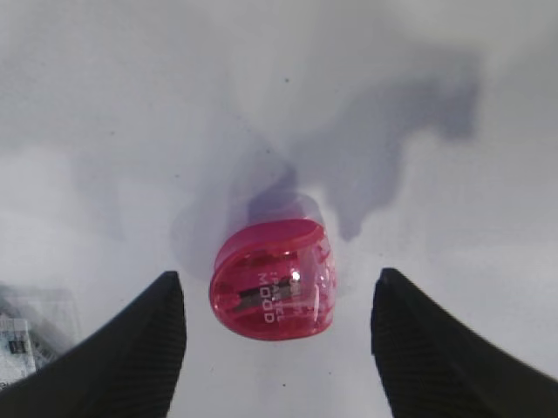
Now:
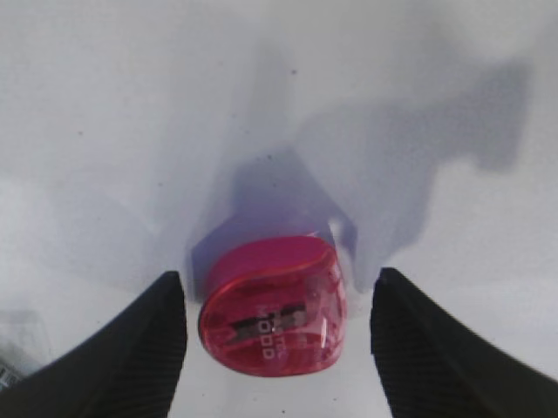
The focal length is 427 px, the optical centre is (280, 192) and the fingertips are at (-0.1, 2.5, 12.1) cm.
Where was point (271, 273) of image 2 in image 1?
[271, 247]
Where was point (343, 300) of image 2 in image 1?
[332, 271]
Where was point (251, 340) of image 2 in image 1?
[255, 308]
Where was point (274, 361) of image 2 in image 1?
[274, 326]
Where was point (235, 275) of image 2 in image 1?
[240, 249]
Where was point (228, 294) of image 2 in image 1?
[234, 265]
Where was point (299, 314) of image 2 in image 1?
[294, 283]
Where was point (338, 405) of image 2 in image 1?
[332, 369]
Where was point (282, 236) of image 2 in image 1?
[279, 220]
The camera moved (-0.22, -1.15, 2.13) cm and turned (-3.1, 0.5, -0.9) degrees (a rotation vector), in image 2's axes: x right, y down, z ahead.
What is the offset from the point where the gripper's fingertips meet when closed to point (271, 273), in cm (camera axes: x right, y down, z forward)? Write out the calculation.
Match in image 1: (271, 247)
Lens distortion: small
With the camera's turn undone = (271, 247) rotated by (3.1, -0.5, 0.9) degrees = (267, 223)
Parallax in y = 223 − 273 = -50 px
Pixels from centre = 223 − 192 = 31 px
Depth = (focal length × move down − pixels from centre × move ahead) ÷ parallax = (427 × (-1.15) − 31 × 2.13) ÷ (-50) = (-491.05 − 66.03) ÷ (-50) = -557.08 ÷ (-50) = 11.1 cm
Right of the camera = (x − centre x) × depth ÷ focal length = (271 − 280) × 11.1 ÷ 427 = -0.2 cm
Down from the camera = (y − centre y) × depth ÷ focal length = (273 − 192) × 11.1 ÷ 427 = 2.1 cm
Offset = (right, down, depth) − fingertips = (-0.2, 2.1, 11.1) − (-0.1, 2.5, 12.1) = (-0.1, -0.4, -1.0) cm
Between the fingers? yes
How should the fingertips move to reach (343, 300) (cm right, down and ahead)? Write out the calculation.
Match in image 1: (332, 271)
Lens distortion: small
With the camera's turn undone = (332, 271) rotated by (3.1, -0.5, 0.9) degrees = (327, 248)
Parallax in y = 248 − 300 = -52 px
Pixels from centre = 248 − 192 = 56 px
Depth = (focal length × move down − pixels from centre × move ahead) ÷ parallax = (427 × (-1.15) − 56 × 2.13) ÷ (-52) = (-491.05 − 119.28) ÷ (-52) = -610.33 ÷ (-52) = 11.7 cm
Right of the camera = (x − centre x) × depth ÷ focal length = (343 − 280) × 11.7 ÷ 427 = 1.7 cm
Down from the camera = (y − centre y) × depth ÷ focal length = (300 − 192) × 11.7 ÷ 427 = 3.0 cm
Offset = (right, down, depth) − fingertips = (1.7, 3.0, 11.7) − (-0.1, 2.5, 12.1) = (1.8, 0.5, -0.4) cm
Between the fingers? yes
